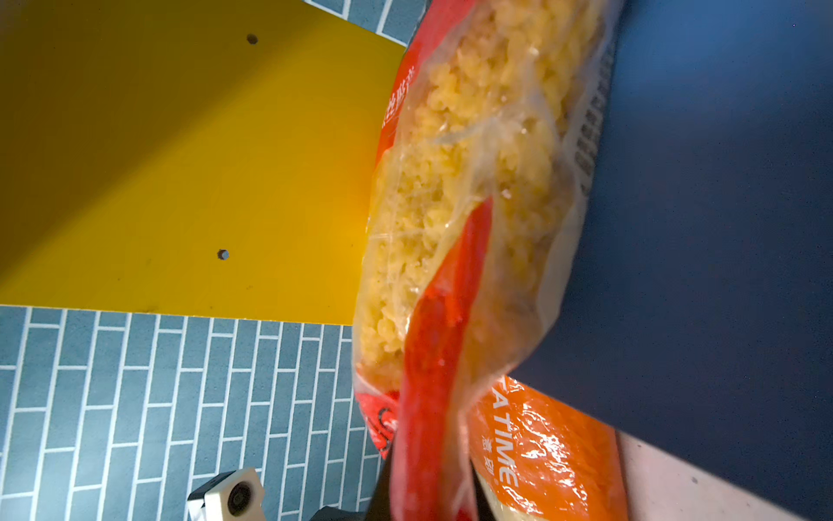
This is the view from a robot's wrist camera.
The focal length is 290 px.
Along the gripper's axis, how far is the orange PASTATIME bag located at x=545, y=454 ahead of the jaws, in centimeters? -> 6.8
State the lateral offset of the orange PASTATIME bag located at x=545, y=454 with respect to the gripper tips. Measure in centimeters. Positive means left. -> -8.7
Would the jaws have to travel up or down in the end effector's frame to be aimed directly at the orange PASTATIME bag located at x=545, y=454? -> down
